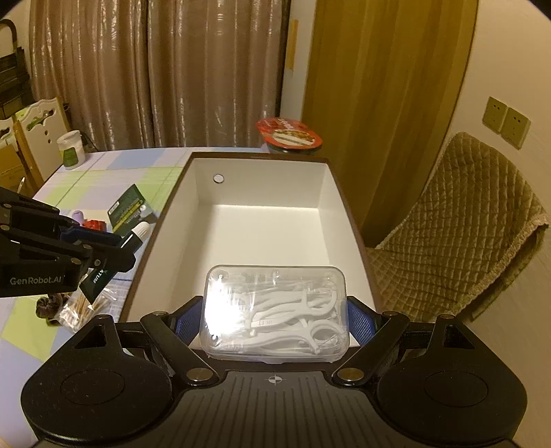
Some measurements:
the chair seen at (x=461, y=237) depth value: 566 millimeters
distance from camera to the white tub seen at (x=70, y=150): 558 millimeters
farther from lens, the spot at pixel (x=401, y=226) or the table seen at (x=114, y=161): the spot at pixel (x=401, y=226)
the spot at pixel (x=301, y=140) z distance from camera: 554 millimeters
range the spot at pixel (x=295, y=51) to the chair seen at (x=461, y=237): 871 millimeters
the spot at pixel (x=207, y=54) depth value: 1194 millimeters
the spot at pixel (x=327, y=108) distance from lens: 664 millimeters
